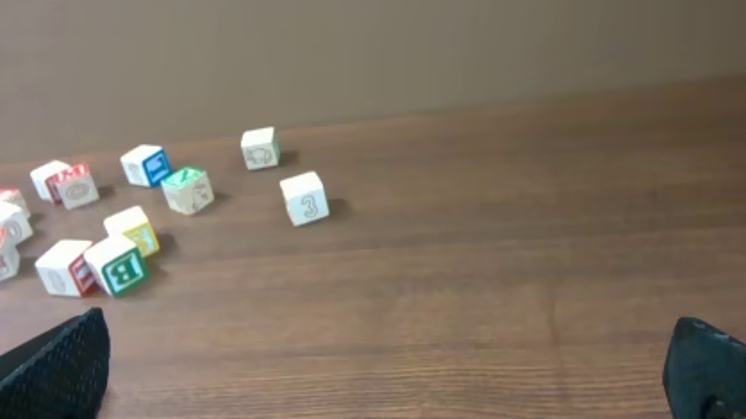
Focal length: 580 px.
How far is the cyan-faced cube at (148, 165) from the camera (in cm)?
54.2
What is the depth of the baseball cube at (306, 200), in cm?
47.9
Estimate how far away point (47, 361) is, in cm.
7.8
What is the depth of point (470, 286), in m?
0.382
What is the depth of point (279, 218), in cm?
48.9
